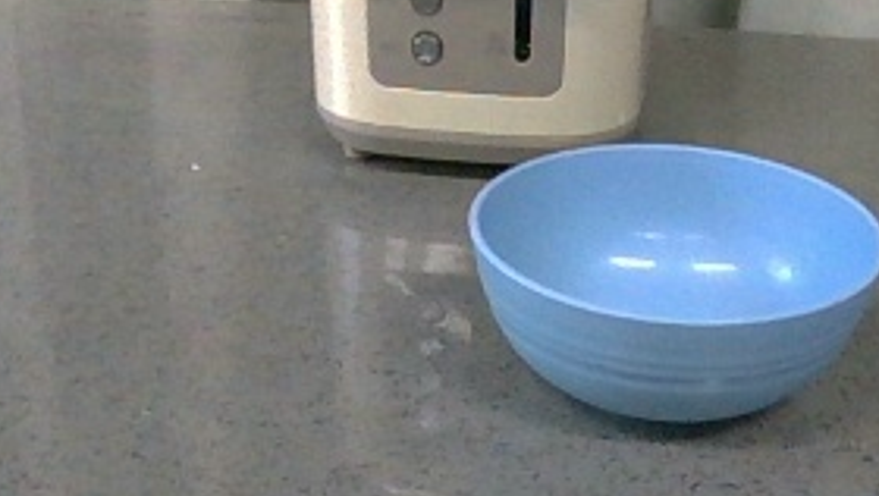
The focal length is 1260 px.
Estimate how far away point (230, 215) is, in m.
0.531
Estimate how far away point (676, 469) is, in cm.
38.1
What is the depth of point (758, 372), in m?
0.362
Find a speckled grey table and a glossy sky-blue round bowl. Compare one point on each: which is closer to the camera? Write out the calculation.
Speckled grey table: at (23, 437), depth ≈ 38.4 cm
Glossy sky-blue round bowl: at (679, 277), depth ≈ 46.6 cm
Depths: 38.4 < 46.6
Answer: speckled grey table
